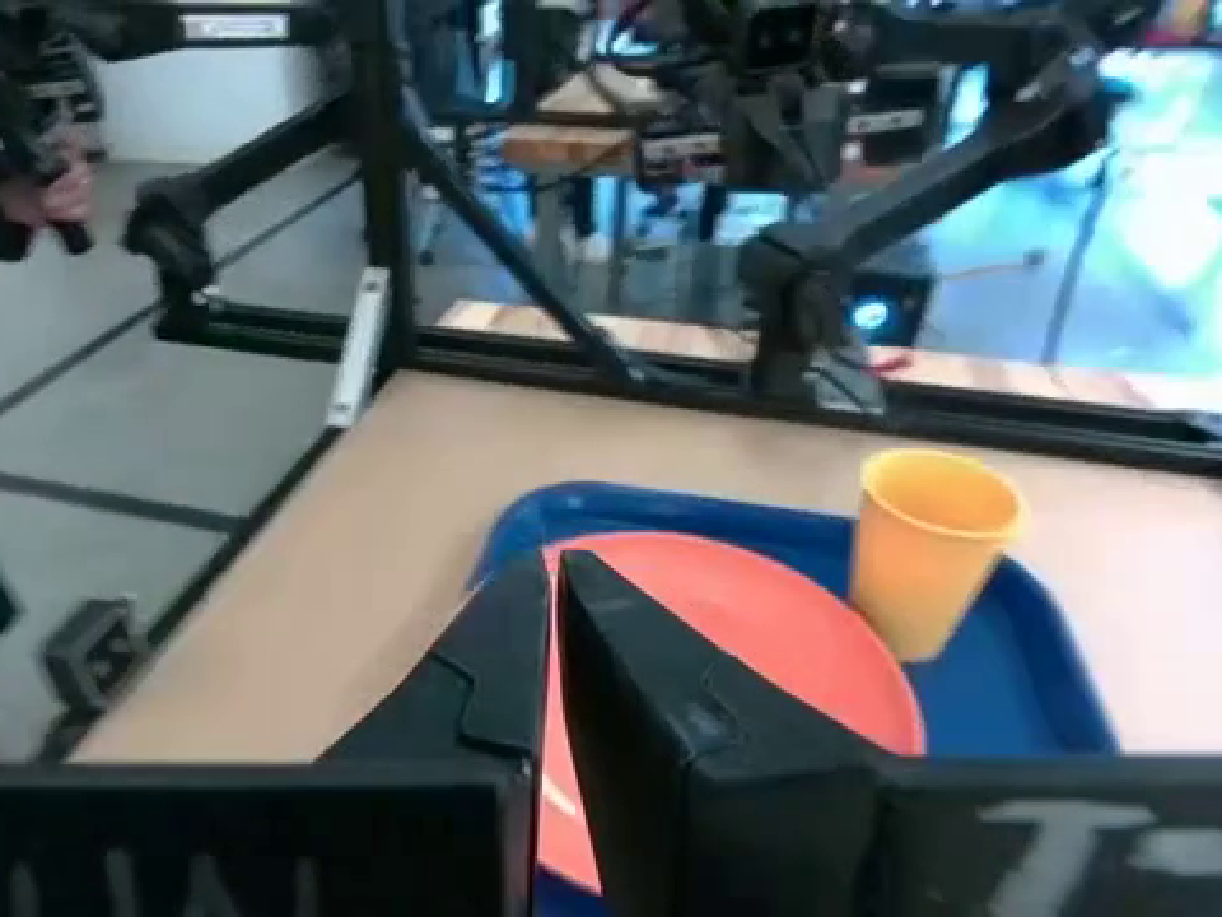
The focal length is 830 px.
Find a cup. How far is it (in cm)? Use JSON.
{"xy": [943, 508], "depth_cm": 48.8}
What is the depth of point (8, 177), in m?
0.571
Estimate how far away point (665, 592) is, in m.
0.537
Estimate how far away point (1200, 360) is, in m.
2.834
